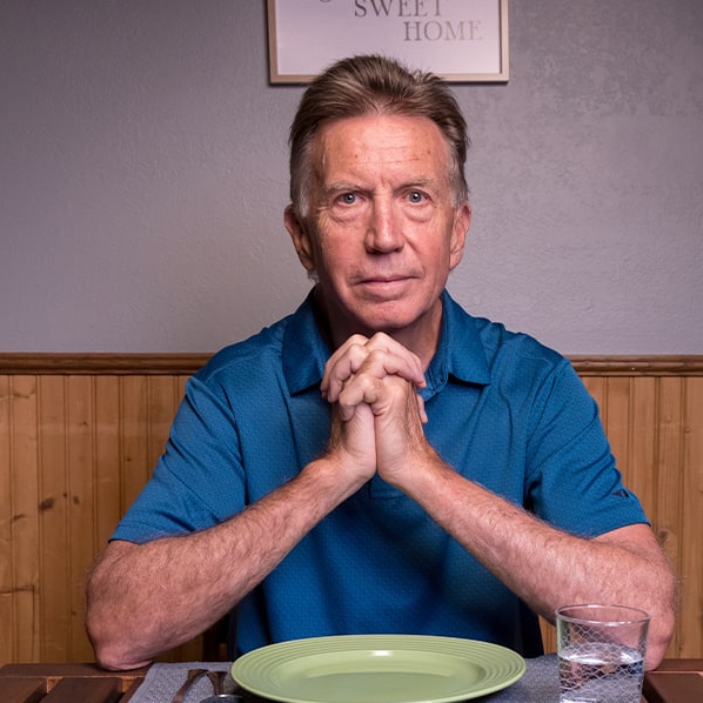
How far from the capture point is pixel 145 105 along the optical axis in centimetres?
262

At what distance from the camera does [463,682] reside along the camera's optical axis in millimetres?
1110

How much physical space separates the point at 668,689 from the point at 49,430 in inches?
72.0

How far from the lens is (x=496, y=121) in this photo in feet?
8.59

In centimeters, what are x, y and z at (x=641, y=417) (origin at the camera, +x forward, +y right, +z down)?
(266, 68, 16)

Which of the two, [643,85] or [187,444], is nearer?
[187,444]

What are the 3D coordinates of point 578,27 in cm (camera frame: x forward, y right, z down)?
(260, 52, -74)

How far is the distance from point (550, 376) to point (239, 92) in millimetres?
1243

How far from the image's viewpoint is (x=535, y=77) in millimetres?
2612

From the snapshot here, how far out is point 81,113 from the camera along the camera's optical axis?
2.63 meters

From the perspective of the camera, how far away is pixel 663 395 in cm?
265

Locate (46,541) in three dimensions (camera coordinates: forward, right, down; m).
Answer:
(2.67, -0.72, 0.45)

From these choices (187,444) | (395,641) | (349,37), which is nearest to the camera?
(395,641)

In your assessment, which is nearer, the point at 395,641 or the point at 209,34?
the point at 395,641

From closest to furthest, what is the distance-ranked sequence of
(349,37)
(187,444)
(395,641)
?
(395,641), (187,444), (349,37)

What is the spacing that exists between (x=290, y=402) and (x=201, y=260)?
1010 mm

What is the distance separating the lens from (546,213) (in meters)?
2.63

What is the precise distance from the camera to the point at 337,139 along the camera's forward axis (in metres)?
1.68

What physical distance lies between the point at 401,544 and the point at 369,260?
0.41 meters

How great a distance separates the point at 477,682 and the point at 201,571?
16.2 inches

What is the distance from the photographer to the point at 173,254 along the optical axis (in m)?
2.63

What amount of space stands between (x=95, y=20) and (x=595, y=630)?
204 cm
